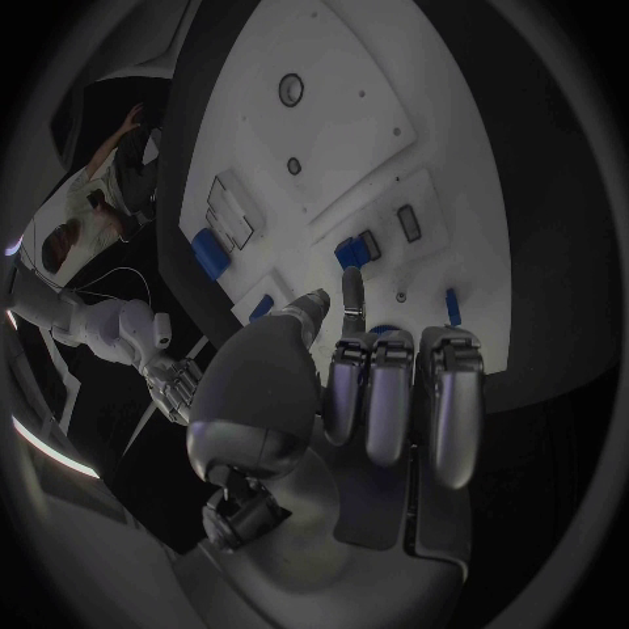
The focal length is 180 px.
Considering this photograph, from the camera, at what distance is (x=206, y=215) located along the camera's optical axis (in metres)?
0.200

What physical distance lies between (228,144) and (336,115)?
12.3 cm

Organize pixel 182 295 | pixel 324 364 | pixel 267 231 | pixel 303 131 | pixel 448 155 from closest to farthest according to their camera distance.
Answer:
pixel 448 155
pixel 303 131
pixel 267 231
pixel 324 364
pixel 182 295

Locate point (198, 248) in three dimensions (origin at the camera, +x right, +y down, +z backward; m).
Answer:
(-0.167, -0.075, -0.213)

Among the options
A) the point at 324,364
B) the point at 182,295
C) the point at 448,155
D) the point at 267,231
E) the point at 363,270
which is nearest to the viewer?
the point at 448,155

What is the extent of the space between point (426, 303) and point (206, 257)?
278 mm

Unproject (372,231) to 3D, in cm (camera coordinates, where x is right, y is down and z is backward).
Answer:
(4.6, -5.5, -13.6)

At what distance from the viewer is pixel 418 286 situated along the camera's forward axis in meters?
0.151

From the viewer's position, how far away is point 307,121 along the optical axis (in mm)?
104

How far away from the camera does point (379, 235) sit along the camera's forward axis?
13.5 centimetres

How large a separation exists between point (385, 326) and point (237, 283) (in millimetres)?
227

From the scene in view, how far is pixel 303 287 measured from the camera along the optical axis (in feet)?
0.710

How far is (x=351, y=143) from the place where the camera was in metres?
0.103

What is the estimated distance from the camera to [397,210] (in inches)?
4.61

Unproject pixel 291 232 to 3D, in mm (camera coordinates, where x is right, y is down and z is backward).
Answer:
(-27, -69, -179)

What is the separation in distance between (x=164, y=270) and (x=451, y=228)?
66.5 centimetres

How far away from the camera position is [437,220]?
0.107 m

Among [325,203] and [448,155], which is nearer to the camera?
[448,155]

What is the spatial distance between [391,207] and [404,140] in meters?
0.041

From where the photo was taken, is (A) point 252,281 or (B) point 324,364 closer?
(A) point 252,281

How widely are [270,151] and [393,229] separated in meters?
0.119

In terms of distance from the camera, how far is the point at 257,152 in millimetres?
137

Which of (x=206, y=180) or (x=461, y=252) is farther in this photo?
(x=206, y=180)
